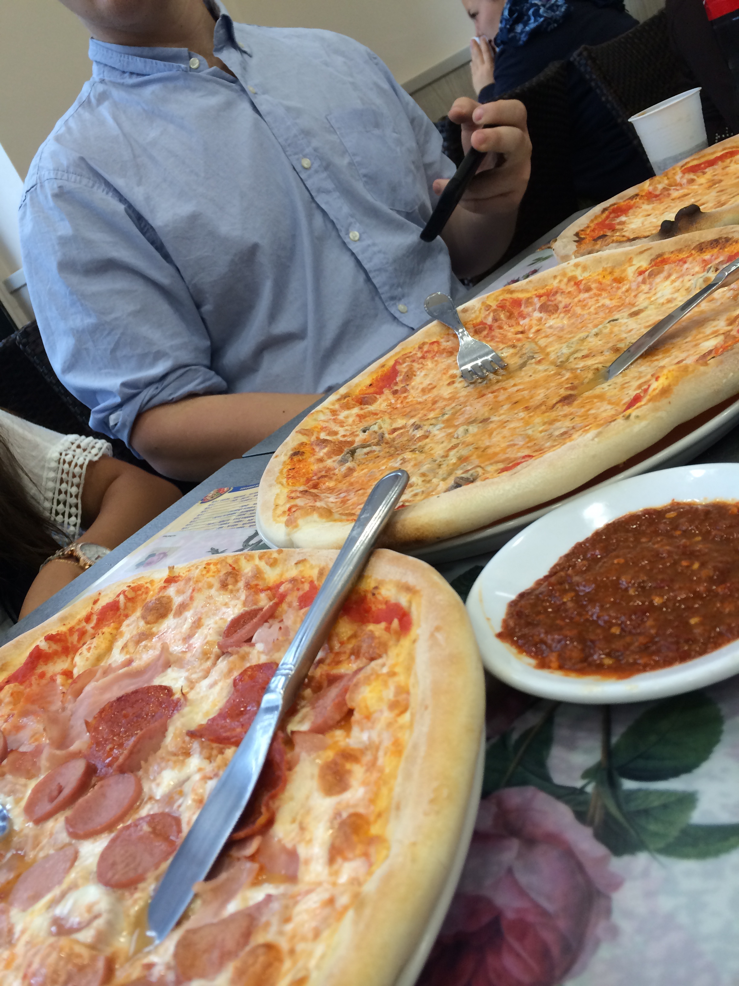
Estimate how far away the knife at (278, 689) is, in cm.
31.1
